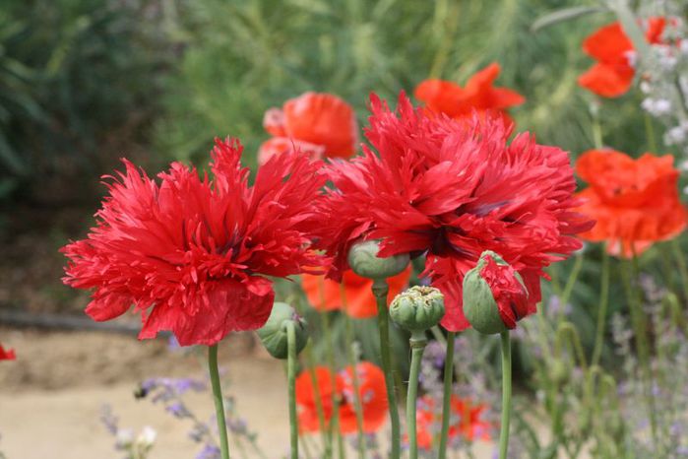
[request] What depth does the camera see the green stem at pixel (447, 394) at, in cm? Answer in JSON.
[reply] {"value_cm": 63.0}
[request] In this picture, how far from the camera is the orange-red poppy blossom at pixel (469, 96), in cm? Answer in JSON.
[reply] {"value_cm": 111.1}
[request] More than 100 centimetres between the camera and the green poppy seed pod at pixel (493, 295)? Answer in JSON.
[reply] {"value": false}
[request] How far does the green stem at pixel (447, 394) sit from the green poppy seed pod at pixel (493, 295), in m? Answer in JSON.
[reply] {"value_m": 0.063}
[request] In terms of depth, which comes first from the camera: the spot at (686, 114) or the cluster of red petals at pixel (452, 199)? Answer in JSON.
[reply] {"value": "cluster of red petals at pixel (452, 199)"}
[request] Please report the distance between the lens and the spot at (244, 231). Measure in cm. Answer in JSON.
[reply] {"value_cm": 63.1}
